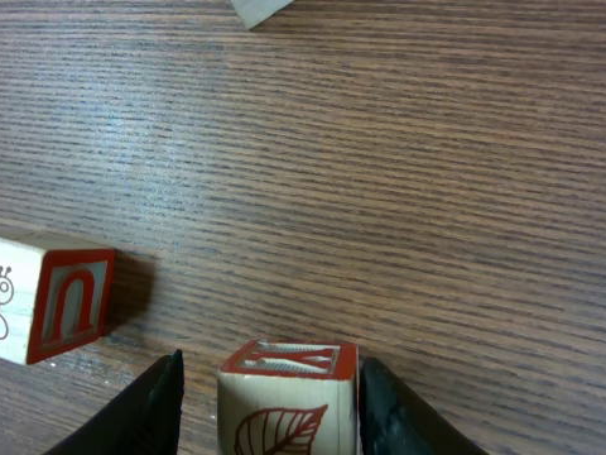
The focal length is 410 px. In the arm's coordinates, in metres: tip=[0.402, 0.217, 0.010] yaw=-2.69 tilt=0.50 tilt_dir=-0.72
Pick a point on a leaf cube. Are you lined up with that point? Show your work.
Leaf cube: pixel (288, 398)
Going straight down, the gripper lands at: (270, 376)
Error right in the image ≈ 0.007 m
Error up in the image ≈ 0.001 m
Image right, in the arm's axes = (cos(yaw), sin(yaw)) = (cos(-2.69), sin(-2.69)) = (-0.900, -0.436)
Image up, in the arm's axes = (-sin(yaw), cos(yaw)) = (0.436, -0.900)
Move = error right · image right + error up · image up = 0.007 · (-0.900, -0.436) + 0.001 · (0.436, -0.900) = (-0.006, -0.004) m
New position = tip + move = (0.402, 0.217) + (-0.006, -0.004) = (0.396, 0.213) m
Distance to move = √((-0.006)² + (-0.004)²) = 0.007 m
Lined up (within 0.02 m)? 0.007 < 0.02, so yes
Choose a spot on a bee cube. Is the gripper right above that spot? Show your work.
Bee cube: pixel (27, 314)
Going straight down, the gripper lands at: (270, 376)
Error right in the image ≈ -0.060 m
Error up in the image ≈ 0.014 m
Image right, in the arm's axes = (cos(yaw), sin(yaw)) = (cos(-2.69), sin(-2.69)) = (-0.900, -0.436)
Image up, in the arm's axes = (-sin(yaw), cos(yaw)) = (0.436, -0.900)
Move = error right · image right + error up · image up = -0.060 · (-0.900, -0.436) + 0.014 · (0.436, -0.900) = (0.060, 0.014) m
New position = tip + move = (0.402, 0.217) + (0.060, 0.014) = (0.462, 0.231) m
Distance to move = √(0.060² + 0.014²) = 0.062 m
Lined up (within 0.02 m)? 0.062 ≥ 0.02, so no
